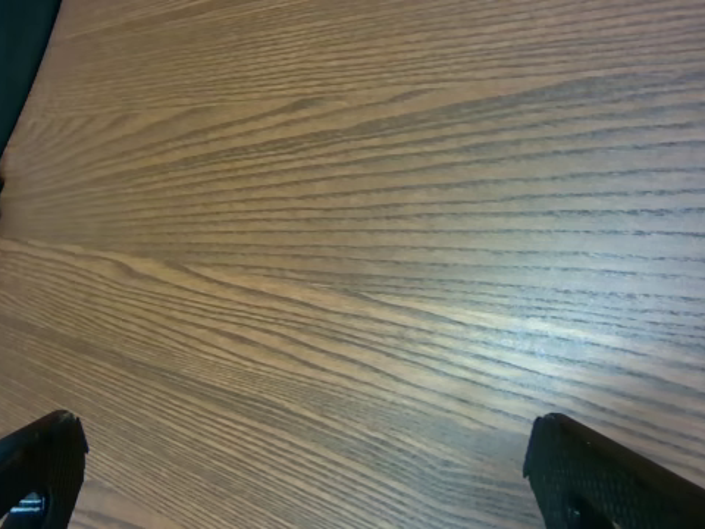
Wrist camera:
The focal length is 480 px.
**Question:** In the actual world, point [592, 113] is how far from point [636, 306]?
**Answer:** Roughly 9.2 cm

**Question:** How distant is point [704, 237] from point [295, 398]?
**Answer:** Roughly 20.6 cm

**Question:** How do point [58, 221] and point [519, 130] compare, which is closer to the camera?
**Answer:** Point [519, 130]

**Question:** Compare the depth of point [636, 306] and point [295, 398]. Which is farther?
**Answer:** Point [295, 398]

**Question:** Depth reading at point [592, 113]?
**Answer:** Roughly 23.6 cm

